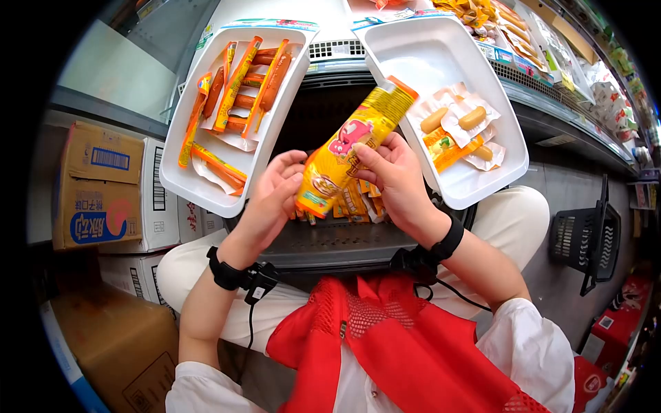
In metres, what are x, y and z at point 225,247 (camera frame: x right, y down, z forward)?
(-0.155, 0.033, 0.231)

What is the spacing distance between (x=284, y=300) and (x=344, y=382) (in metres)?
0.230

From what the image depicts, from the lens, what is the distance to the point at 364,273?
42.6 cm

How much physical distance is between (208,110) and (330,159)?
0.285 meters

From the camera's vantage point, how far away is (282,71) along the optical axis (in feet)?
0.889

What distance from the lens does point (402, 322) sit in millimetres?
302

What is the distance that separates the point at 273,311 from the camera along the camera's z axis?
361 mm

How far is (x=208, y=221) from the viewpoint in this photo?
555mm

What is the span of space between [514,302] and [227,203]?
47.5 centimetres

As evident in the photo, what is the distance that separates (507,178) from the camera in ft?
0.911

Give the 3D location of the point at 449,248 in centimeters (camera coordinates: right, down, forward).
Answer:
(11.8, 3.2, 23.3)

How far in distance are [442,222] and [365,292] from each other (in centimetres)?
20.1

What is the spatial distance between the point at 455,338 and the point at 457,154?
286 mm

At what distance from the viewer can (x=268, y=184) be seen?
0.778ft

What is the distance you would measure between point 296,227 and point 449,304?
0.491 metres

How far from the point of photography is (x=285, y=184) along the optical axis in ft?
0.711

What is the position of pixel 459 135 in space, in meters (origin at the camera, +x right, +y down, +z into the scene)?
(0.185, -0.146, 0.305)

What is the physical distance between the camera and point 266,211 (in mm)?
219
